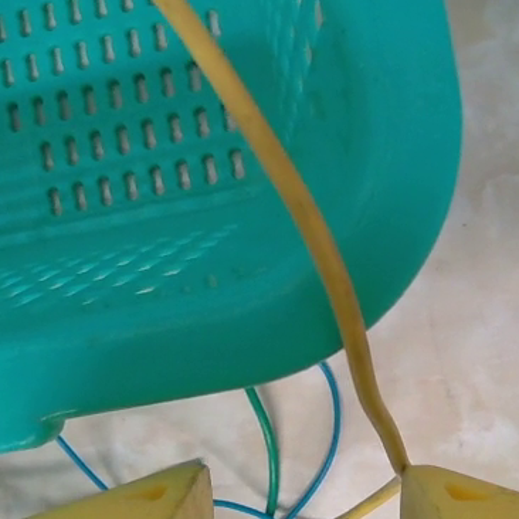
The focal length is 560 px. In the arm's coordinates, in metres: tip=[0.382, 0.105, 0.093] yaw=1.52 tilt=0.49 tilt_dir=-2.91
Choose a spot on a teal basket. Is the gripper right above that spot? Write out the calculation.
Teal basket: pixel (132, 318)
Spot straight below the gripper: (343, 398)
Gap right in the picture ≈ -0.021 m
Gap up in the picture ≈ 0.030 m
Picture right, in the arm's axes = (cos(yaw), sin(yaw)) = (cos(1.52), sin(1.52)) = (0.051, 0.999)
Picture up, in the arm's axes = (-sin(yaw), cos(yaw)) = (-0.999, 0.051)
Move = gap right * picture right + gap up * picture up = -0.021 * (0.051, 0.999) + 0.030 * (-0.999, 0.051) = (-0.031, -0.019) m
Goal = tip + move = (0.382, 0.105) + (-0.031, -0.019) = (0.351, 0.086) m
Length of the move = sqrt((-0.031)^2 + (-0.019)^2) = 0.036 m
Lined up (within 0.02 m)? 0.036 >= 0.02, so no
